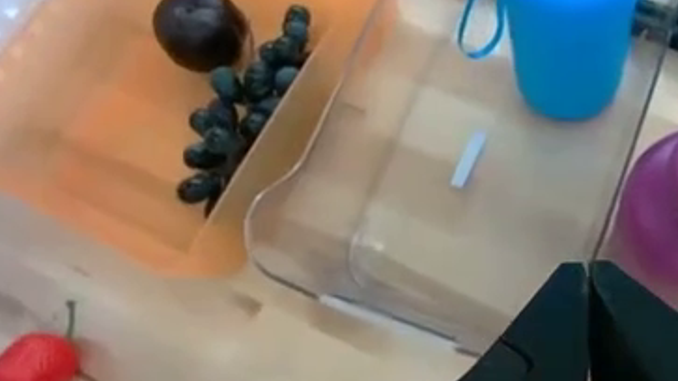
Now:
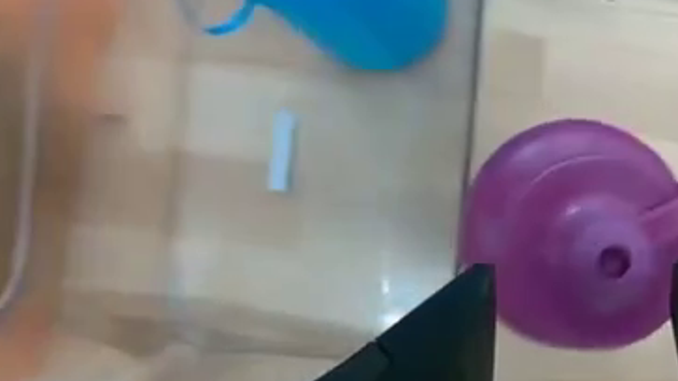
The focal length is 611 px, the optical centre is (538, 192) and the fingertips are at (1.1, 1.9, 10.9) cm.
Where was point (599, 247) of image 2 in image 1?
out of view
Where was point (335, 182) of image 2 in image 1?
[501, 194]
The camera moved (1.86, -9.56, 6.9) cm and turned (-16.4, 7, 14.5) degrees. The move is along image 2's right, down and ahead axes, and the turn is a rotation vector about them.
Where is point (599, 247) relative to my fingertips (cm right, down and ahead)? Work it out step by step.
In image 1: out of view, so can't triangulate
Depth ≈ 13.6 cm
Right of the camera = (x − centre x) × depth / focal length = (599 − 538) × 13.6 / 611 = 1.4 cm
Down from the camera = (y − centre y) × depth / focal length = (247 − 192) × 13.6 / 611 = 1.2 cm
Offset = (right, down, depth) − fingertips = (1.4, 1.2, 13.6) − (1.1, 1.9, 10.9) = (0.3, -0.7, 2.7) cm
If I closed now, would that point be between the fingertips? no
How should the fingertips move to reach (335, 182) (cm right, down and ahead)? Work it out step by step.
In image 1: (501, 194)
Lens distortion: small
Corrected for the turn = (501, 194) rotated by (16.4, -7, -14.5) degrees = (401, 35)
Shift in y = 35 − 182 = -147 px
Pixels from centre = 35 − 192 = -157 px
Depth = (focal length × move down − pixels from centre × move ahead) / shift = (611 × (-9.56) − (-157) × 6.9) / (-147) = (-5841.16 − (-1083.3)) / (-147) = -4757.86 / (-147) = 32.4 cm
Right of the camera = (x − centre x) × depth / focal length = (335 − 538) × 32.4 / 611 = -10.8 cm
Down from the camera = (y − centre y) × depth / focal length = (182 − 192) × 32.4 / 611 = -0.5 cm
Offset = (right, down, depth) − fingertips = (-10.8, -0.5, 32.4) − (1.1, 1.9, 10.9) = (-11.9, -2.4, 21.5) cm
If I closed now, would that point be between the fingertips? no
